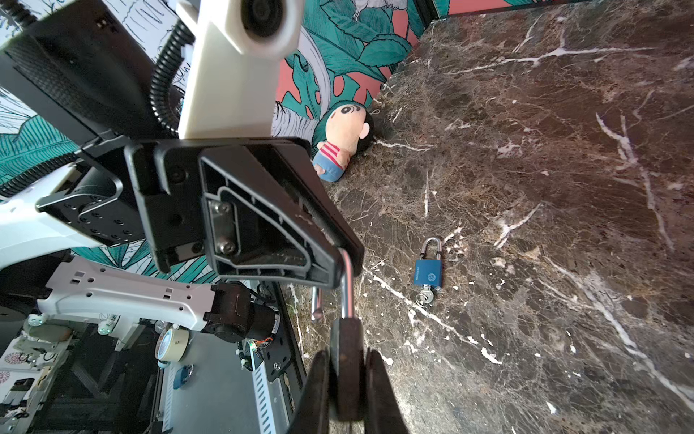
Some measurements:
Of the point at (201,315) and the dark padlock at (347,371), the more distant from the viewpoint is the point at (201,315).
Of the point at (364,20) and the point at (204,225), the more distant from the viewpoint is the point at (364,20).
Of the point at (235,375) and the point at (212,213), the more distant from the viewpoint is the point at (235,375).
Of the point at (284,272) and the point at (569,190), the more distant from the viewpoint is the point at (569,190).
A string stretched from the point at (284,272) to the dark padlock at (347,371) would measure 5.3 cm.
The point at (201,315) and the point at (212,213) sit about 35.1 cm from each other.
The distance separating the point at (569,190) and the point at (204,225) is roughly 37.3 cm.
